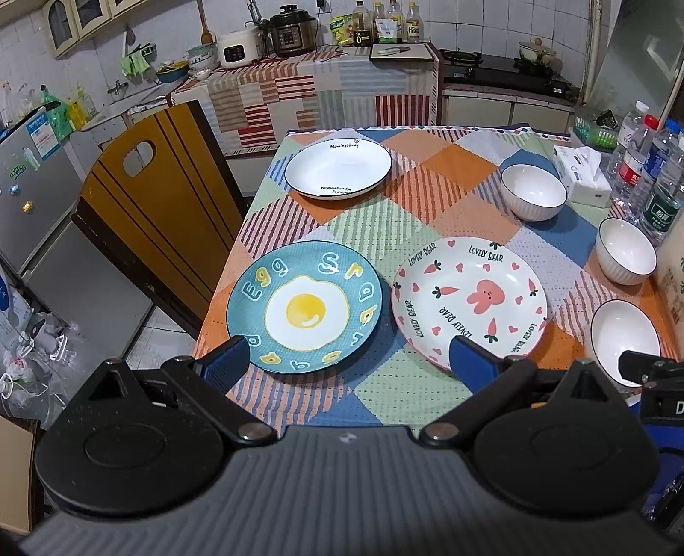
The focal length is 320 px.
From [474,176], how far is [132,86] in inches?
90.88

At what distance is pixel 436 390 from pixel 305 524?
0.326 meters

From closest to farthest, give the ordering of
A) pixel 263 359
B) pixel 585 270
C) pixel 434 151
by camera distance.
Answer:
pixel 263 359
pixel 585 270
pixel 434 151

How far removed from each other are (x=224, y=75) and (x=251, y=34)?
26.9cm

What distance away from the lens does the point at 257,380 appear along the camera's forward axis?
356mm

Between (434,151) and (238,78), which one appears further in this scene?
(238,78)

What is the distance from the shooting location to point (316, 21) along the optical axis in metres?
1.349

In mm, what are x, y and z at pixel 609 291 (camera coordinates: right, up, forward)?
(401, -44, 361)

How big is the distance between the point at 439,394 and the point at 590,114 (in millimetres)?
726

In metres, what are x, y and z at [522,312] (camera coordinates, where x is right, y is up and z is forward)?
(0.225, -0.064, 0.359)

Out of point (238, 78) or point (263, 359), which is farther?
point (238, 78)

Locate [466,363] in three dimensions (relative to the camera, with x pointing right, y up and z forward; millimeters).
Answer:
(50, -42, 120)

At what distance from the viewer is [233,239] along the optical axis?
0.811m

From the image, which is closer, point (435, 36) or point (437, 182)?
point (437, 182)

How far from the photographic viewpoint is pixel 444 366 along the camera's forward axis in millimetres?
309

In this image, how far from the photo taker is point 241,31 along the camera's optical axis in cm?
124.9

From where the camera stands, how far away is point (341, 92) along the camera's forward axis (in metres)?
1.317

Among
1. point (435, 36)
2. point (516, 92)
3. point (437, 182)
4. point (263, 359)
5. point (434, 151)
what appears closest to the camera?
point (263, 359)

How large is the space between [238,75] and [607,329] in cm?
161.8

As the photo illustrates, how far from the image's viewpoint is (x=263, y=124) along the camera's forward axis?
1.464 metres

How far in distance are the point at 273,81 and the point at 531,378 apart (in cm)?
154.4

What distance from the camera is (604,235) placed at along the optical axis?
1.261 feet

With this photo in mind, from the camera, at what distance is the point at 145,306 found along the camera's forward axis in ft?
4.458
